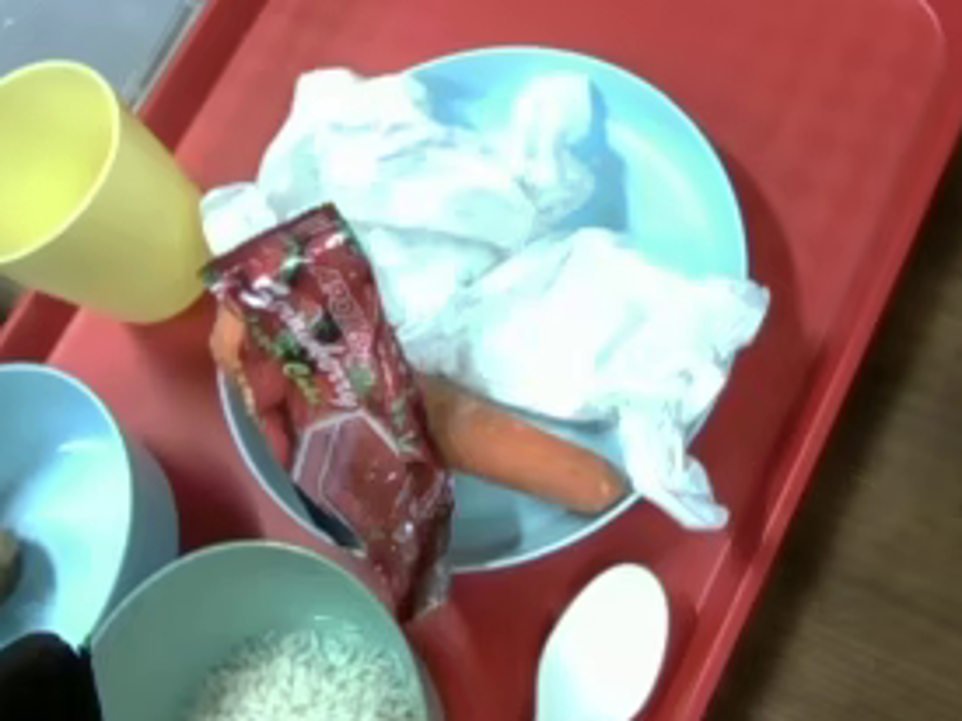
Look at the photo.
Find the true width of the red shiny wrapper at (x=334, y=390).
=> Around 4.7 cm.
